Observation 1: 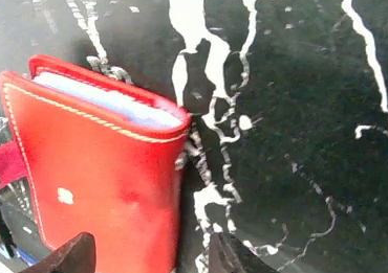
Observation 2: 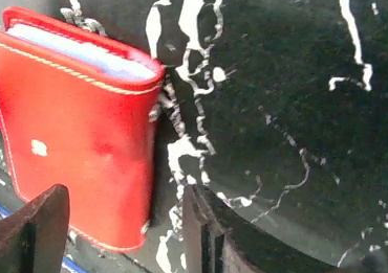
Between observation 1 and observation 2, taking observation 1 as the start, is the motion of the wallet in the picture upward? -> yes
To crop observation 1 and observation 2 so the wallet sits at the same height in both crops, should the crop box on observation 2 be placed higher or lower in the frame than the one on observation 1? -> higher
